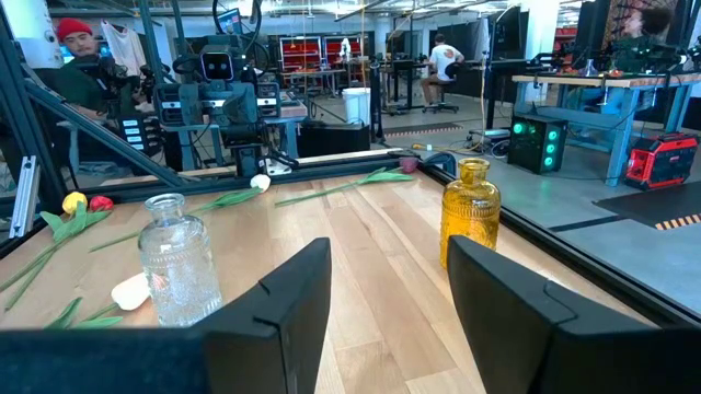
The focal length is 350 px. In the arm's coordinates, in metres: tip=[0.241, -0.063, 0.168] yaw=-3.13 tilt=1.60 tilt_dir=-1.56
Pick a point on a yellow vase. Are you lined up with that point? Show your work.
Yellow vase: at (471, 195)
Where the gripper would land if lowered vertically: below the image
Offset right in the image: about 0.116 m
Offset up in the image: about 0.252 m
Image right, in the arm's axes = (cos(yaw), sin(yaw)) = (cos(-3.13), sin(-3.13)) = (-1.000, -0.012)
Image up, in the arm's axes = (-sin(yaw), cos(yaw)) = (0.012, -1.000)
Move = offset right * image right + offset up * image up = 0.116 * (-1.000, -0.012) + 0.252 * (0.012, -1.000) = (-0.113, -0.253) m
Target = tip + move = (0.241, -0.063) + (-0.113, -0.253) = (0.128, -0.316) m
Length of the move = sqrt((-0.113)^2 + (-0.253)^2) = 0.277 m
Lined up (within 0.02 m)? 0.277 >= 0.02, so no
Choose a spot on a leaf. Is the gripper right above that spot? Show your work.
Leaf: at (61, 319)
Where the gripper would land if lowered vertically: below the image
Offset right in the image: about -0.320 m
Offset up in the image: about 0.213 m
Image right, in the arm's axes = (cos(yaw), sin(yaw)) = (cos(-3.13), sin(-3.13)) = (-1.000, -0.012)
Image up, in the arm's axes = (-sin(yaw), cos(yaw)) = (0.012, -1.000)
Move = offset right * image right + offset up * image up = -0.320 * (-1.000, -0.012) + 0.213 * (0.012, -1.000) = (0.323, -0.209) m
Target = tip + move = (0.241, -0.063) + (0.323, -0.209) = (0.564, -0.272) m
Length of the move = sqrt(0.323^2 + (-0.209)^2) = 0.385 m
Lined up (within 0.02 m)? 0.385 >= 0.02, so no
